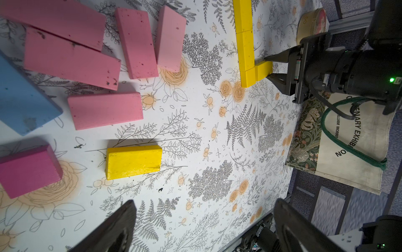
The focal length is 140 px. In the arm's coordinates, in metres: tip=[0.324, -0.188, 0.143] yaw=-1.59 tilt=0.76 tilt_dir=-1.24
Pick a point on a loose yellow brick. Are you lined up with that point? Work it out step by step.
Loose yellow brick: at (134, 161)
Spot straight below the gripper: (145, 153)
Offset right in the image ≈ -0.013 m
Offset up in the image ≈ -0.005 m
Image right, in the arm's axes = (cos(yaw), sin(yaw)) = (cos(-1.59), sin(-1.59)) = (-0.019, -1.000)
Image up, in the arm's axes = (-sin(yaw), cos(yaw)) = (1.000, -0.019)
Move = offset right * image right + offset up * image up = -0.013 * (-0.019, -1.000) + (-0.005) * (1.000, -0.019) = (-0.005, 0.013) m
Goal = tip + move = (0.324, -0.188) + (-0.005, 0.013) = (0.319, -0.175) m
Length of the move = sqrt((-0.005)^2 + 0.013^2) = 0.014 m
Lined up (within 0.02 m)? 0.014 < 0.02, so yes
